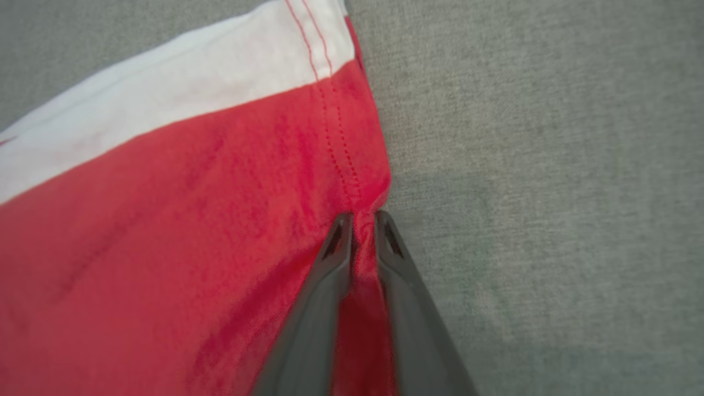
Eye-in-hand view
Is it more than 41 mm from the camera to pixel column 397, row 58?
yes
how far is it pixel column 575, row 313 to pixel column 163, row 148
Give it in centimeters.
16.5 cm
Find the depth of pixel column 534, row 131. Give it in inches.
3.6 in
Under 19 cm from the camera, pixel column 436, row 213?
yes
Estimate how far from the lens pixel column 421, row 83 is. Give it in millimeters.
98 mm
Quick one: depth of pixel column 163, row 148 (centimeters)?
10.9 cm
